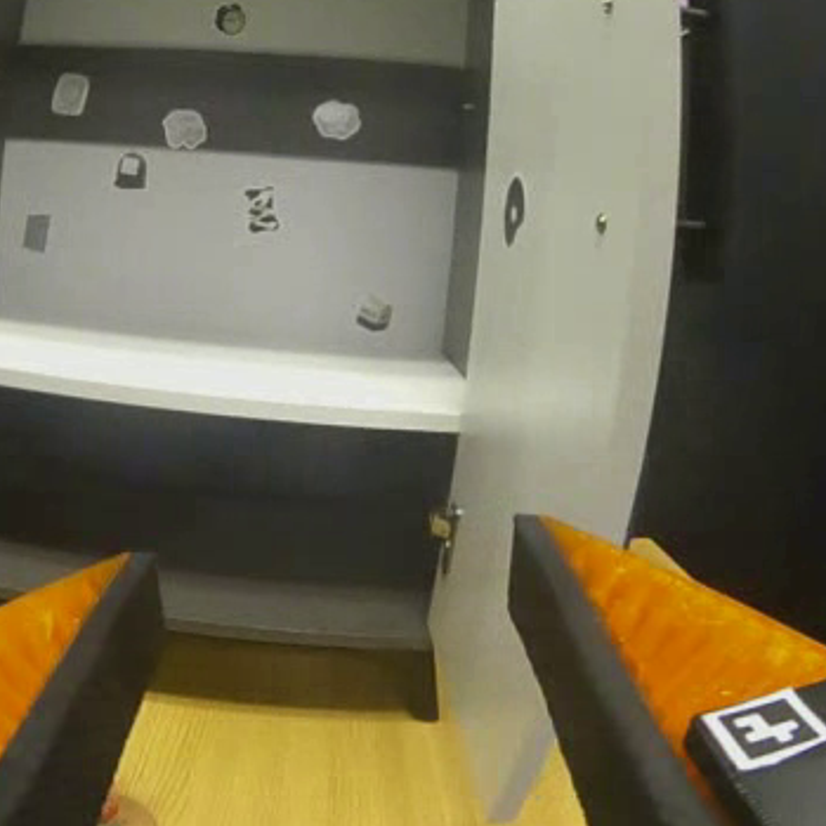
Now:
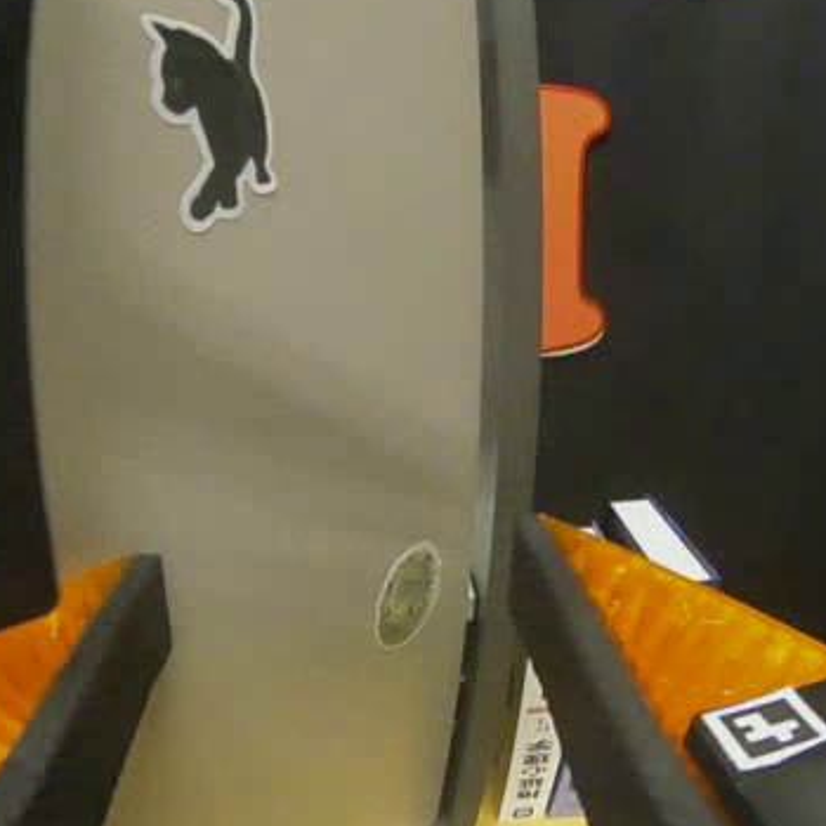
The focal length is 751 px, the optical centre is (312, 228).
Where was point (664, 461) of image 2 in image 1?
hidden
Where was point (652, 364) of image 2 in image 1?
hidden
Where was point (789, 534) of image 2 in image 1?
[711, 503]
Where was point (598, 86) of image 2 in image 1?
hidden
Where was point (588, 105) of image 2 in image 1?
hidden
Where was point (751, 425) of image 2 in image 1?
[680, 388]
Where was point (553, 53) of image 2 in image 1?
hidden
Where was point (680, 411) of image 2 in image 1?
hidden
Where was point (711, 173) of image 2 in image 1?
hidden
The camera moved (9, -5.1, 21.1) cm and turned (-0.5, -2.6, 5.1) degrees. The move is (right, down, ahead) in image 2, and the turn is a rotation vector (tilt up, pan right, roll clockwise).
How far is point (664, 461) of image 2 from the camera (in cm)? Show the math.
Same point in image 1: hidden, so can't triangulate
Estimated depth ≈ 70.3 cm
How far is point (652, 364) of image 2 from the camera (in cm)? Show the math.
Same point in image 1: hidden, so can't triangulate
Estimated depth ≈ 70.6 cm
